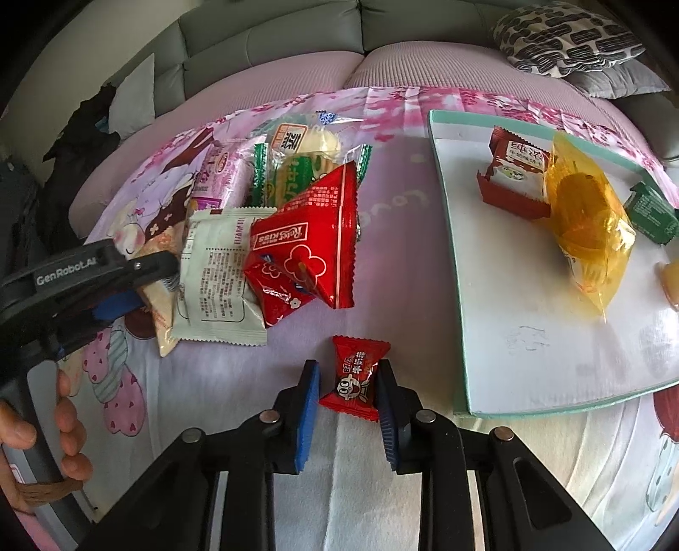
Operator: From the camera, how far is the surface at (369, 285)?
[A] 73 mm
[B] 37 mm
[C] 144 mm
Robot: [C] 144 mm
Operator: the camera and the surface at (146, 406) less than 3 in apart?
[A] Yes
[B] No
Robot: [B] No
